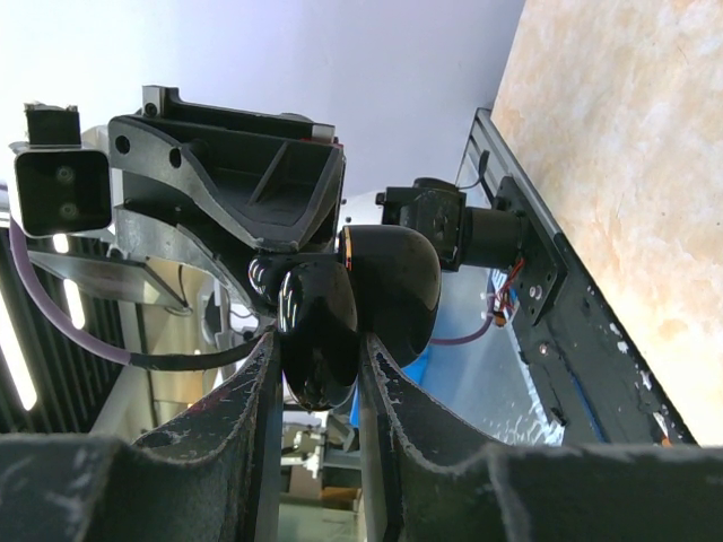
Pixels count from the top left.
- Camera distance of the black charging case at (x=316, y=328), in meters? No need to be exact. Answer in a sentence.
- Measured from the camera, the black charging case at (x=316, y=328) is 0.12 m away.
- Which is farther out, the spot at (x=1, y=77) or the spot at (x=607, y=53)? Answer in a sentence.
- Given the spot at (x=1, y=77) and the spot at (x=607, y=53), the farther one from the lens is the spot at (x=1, y=77).
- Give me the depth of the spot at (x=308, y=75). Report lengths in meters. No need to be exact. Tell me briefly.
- The depth of the spot at (x=308, y=75) is 0.71 m.
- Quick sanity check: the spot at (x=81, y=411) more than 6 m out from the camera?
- no
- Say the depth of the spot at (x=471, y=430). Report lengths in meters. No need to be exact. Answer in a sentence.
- The z-distance from the camera to the spot at (x=471, y=430) is 0.08 m.
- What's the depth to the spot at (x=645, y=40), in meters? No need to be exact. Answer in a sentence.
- The image puts the spot at (x=645, y=40) at a depth of 0.36 m.
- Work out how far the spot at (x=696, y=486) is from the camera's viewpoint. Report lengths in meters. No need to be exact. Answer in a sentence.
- The image puts the spot at (x=696, y=486) at a depth of 0.03 m.
